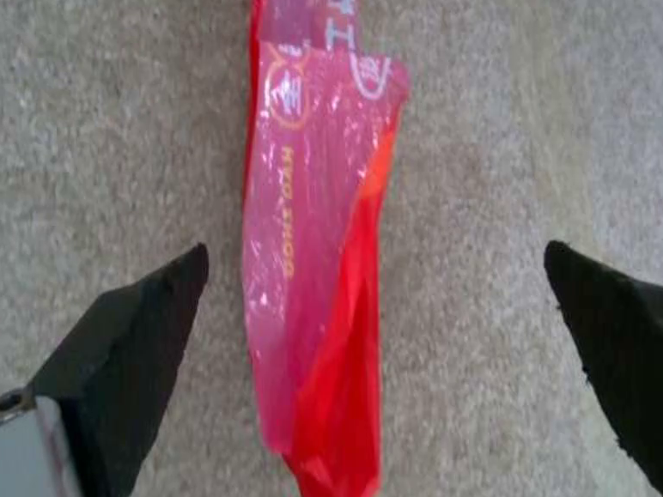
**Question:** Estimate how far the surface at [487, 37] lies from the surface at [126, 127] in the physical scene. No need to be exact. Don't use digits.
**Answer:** Eighteen centimetres.

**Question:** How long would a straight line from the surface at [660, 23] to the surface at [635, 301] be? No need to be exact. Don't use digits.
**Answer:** Thirty centimetres.

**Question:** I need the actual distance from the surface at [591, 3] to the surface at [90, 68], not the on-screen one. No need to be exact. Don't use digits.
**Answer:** Twenty-nine centimetres.

